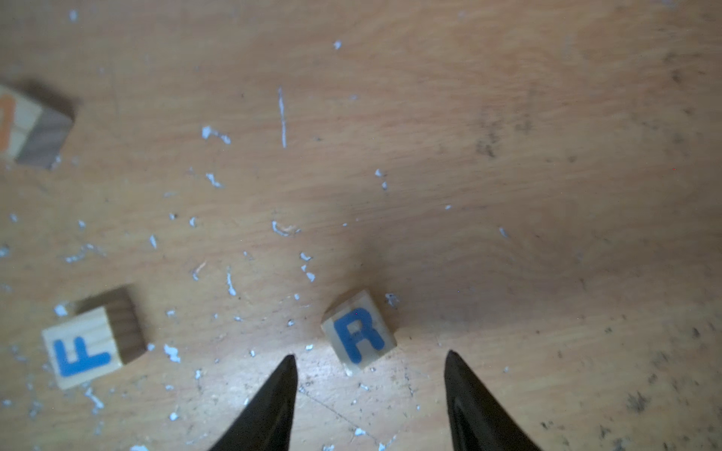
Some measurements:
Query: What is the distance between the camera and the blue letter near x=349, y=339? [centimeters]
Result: 12.7 centimetres.
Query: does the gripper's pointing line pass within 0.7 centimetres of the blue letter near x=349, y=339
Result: No.
